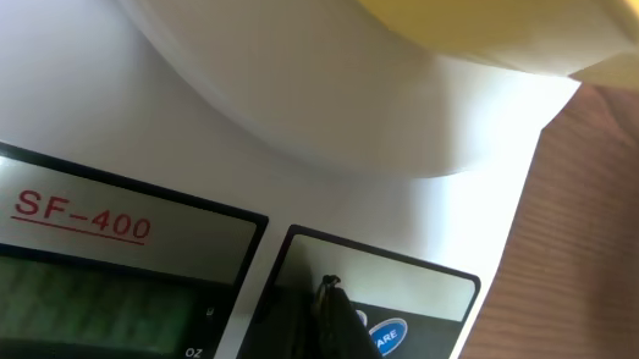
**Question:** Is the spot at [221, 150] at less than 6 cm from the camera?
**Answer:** No.

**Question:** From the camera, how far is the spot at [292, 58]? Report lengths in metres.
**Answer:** Approx. 0.077 m.

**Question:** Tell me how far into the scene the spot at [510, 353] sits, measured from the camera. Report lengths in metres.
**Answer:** Approx. 0.167 m.

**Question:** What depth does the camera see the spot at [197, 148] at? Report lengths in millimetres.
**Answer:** Approx. 79 mm.

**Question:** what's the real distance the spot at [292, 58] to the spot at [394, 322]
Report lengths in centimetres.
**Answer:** Approx. 7.5 cm.

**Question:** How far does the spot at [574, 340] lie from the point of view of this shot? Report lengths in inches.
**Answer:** Approx. 7.4 in.

